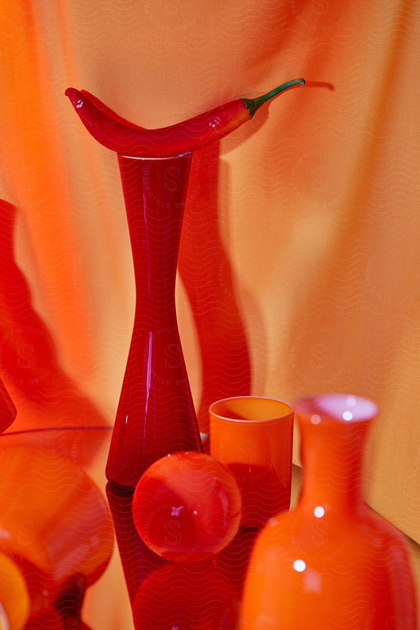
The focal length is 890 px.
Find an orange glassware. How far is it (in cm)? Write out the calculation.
Location: (255, 452)
Endpoints: (242, 396), (269, 517)
Size in pixels = √((269 - 242)² + (517 - 396)²) = 124 px
Actual size ≈ 8.8 cm
Depth = focal length · actual size / size in pixels = 890 · 8.8 / 124 = 63.2 cm
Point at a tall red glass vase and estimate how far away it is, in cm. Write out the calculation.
Location: (154, 324)
Endpoints: (134, 485), (159, 157)
Size in pixels = √((159 - 134)² + (485 - 157)²) = 329 px
Actual size ≈ 25.8 cm
Depth = focal length · actual size / size in pixels = 890 · 25.8 / 329 = 69.8 cm
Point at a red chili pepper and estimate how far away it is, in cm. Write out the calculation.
Location: (171, 133)
Endpoints: (92, 133), (303, 84)
Size in pixels = √((303 - 92)² + (133 - 84)²) = 217 px
Actual size ≈ 16.7 cm
Depth = focal length · actual size / size in pixels = 890 · 16.7 / 217 = 68.5 cm
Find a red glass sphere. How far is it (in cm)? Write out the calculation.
Location: (187, 506)
Endpoints: (179, 452), (194, 562)
Size in pixels = √((194 - 179)² + (562 - 452)²) = 111 px
Actual size ≈ 7.4 cm
Depth = focal length · actual size / size in pixels = 890 · 7.4 / 111 = 59.3 cm
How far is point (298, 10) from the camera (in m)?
0.69
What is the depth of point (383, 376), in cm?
67.5
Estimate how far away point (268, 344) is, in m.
0.80
